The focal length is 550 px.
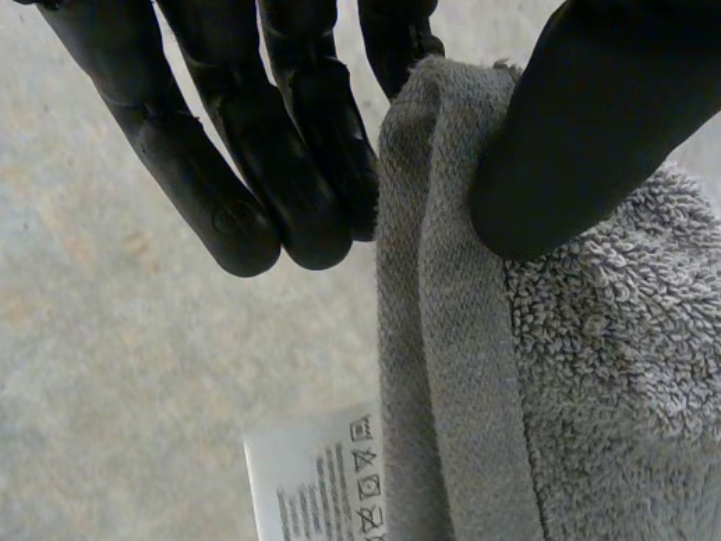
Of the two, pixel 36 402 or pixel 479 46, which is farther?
pixel 479 46

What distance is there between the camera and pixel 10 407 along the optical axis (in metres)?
0.594

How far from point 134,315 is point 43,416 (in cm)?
14.3

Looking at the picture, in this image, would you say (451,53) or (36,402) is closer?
(36,402)

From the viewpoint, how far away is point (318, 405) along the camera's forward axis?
69.1cm

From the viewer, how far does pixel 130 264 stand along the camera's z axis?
620mm

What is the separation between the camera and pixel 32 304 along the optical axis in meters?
0.594

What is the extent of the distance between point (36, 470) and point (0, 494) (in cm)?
4.1

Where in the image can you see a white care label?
(322, 495)

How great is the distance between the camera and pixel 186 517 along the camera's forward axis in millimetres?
651

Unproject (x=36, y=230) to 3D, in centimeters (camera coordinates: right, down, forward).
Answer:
(-34.4, -4.2, 59.1)

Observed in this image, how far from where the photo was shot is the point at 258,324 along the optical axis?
0.665 metres

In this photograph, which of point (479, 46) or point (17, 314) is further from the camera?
point (479, 46)

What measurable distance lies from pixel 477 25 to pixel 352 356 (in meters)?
0.468

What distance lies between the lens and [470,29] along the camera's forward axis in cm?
72.3

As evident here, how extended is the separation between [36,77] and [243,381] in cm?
39.9

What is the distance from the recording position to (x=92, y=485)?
24.45 inches

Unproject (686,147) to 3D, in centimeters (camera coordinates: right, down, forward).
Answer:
(51.2, -19.4, 83.8)
